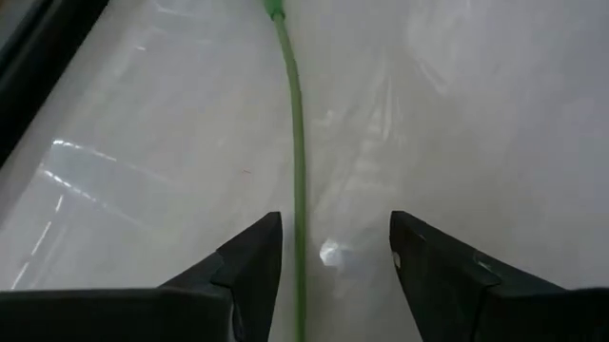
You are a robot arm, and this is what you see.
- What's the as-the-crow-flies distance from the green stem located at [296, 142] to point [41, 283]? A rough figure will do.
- 14 cm.
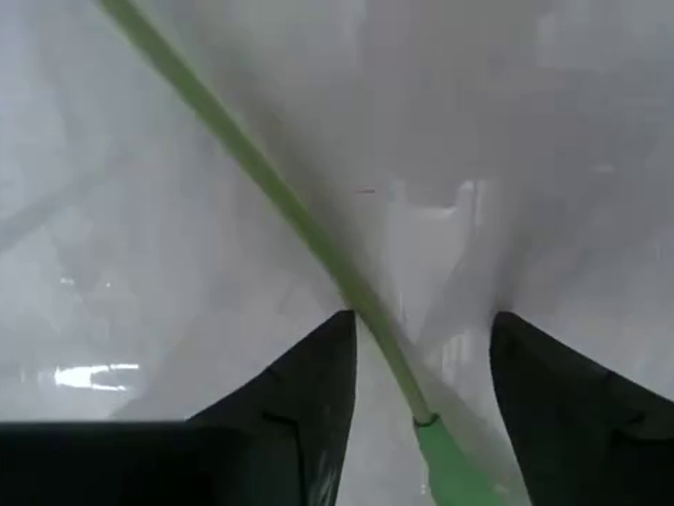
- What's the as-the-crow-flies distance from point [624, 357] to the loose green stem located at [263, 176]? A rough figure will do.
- 10 cm.
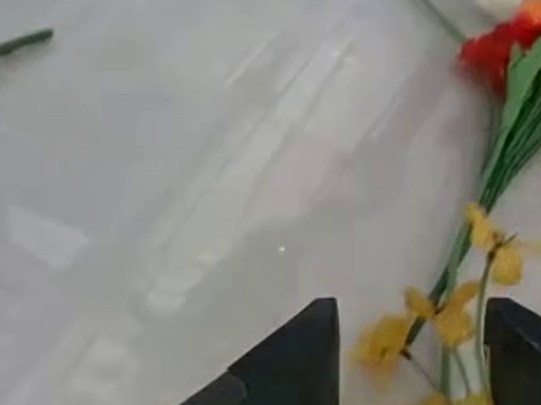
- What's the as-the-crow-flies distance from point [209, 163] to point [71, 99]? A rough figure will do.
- 7 cm.
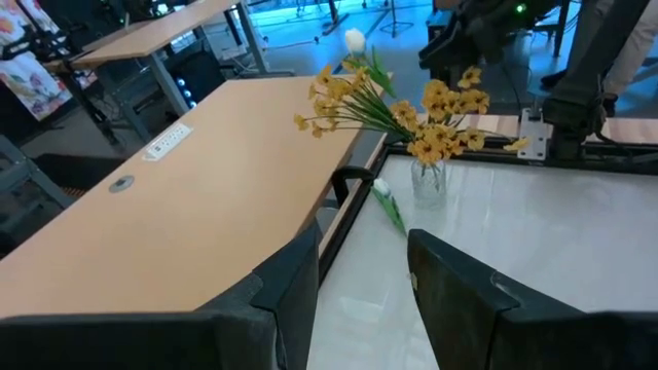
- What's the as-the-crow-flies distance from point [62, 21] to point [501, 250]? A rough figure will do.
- 420 cm.
